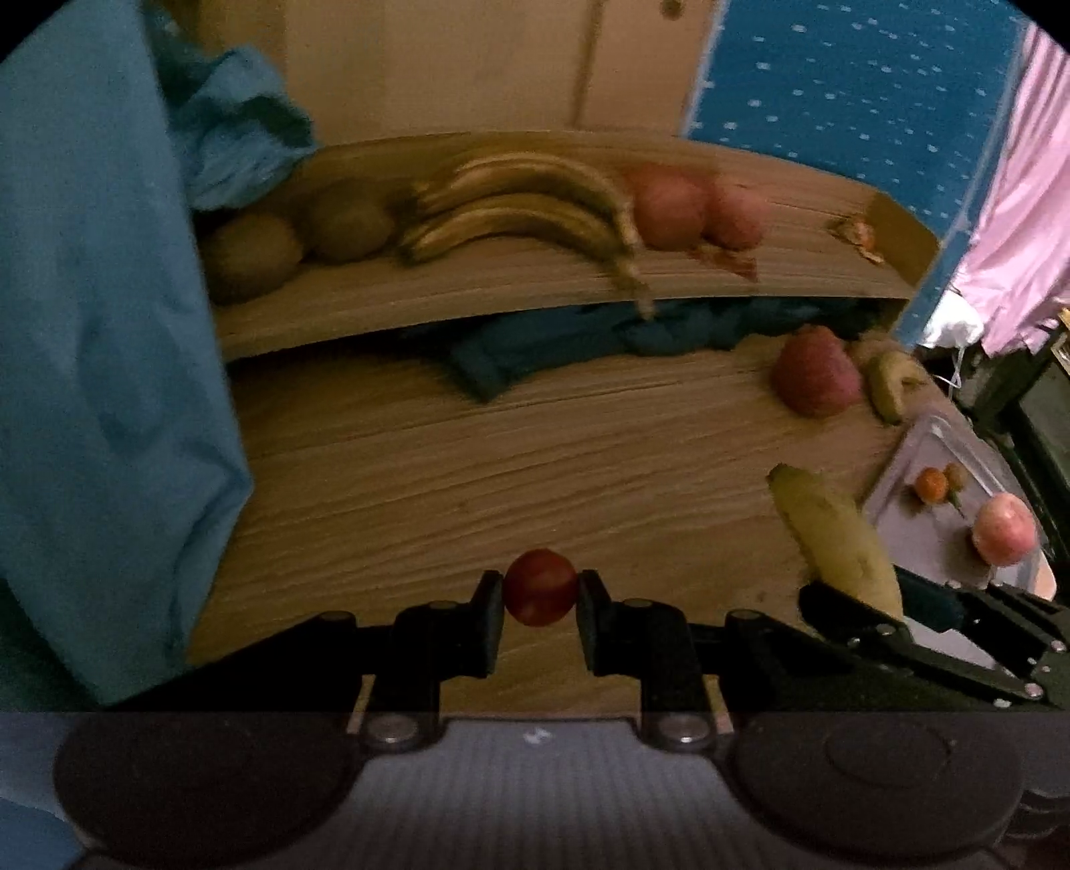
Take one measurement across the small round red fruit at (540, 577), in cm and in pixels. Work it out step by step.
True size ≈ 2.6 cm
Edges: (540, 548), (540, 627)
Size in the image = 627 - 548 = 79 px
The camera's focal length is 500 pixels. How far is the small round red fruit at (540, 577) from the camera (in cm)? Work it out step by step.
Depth = focal length * true size / size in the image = 500 * 2.6 / 79 = 16.5 cm
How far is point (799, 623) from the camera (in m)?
0.252
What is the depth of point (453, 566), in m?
0.250
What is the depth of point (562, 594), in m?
0.151
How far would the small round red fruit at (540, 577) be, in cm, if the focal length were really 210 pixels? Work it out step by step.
Depth = focal length * true size / size in the image = 210 * 2.6 / 79 = 6.9 cm
